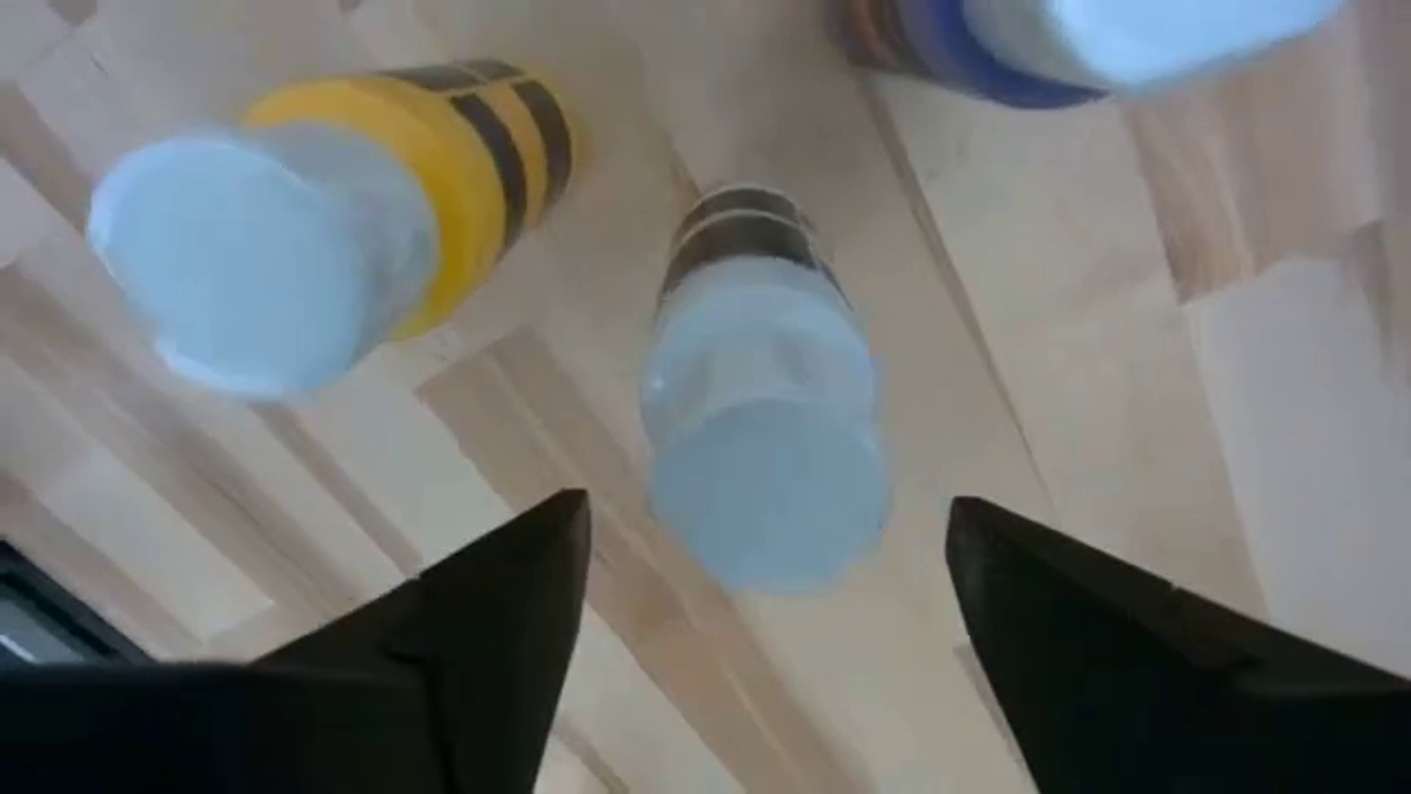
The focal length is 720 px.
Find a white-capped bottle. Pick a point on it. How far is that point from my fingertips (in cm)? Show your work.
Where the fingertips would meet: pixel (778, 524), depth: about 10.9 cm
White-capped bottle: pixel (761, 420), depth: about 7.6 cm
Forward = object depth - fingertip depth = 7.6 - 10.9 = -3.3 cm
Right of the fingertips: about -0.5 cm
Down from the fingertips: about -1.7 cm
Total distance = sqrt(forward^2 + right^2 + down^2) = sqrt((-3.3)^2 + (-0.5)^2 + (-1.7)^2) = 3.7 cm
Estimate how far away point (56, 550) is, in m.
0.214
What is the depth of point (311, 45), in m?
0.150
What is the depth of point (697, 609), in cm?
21.8
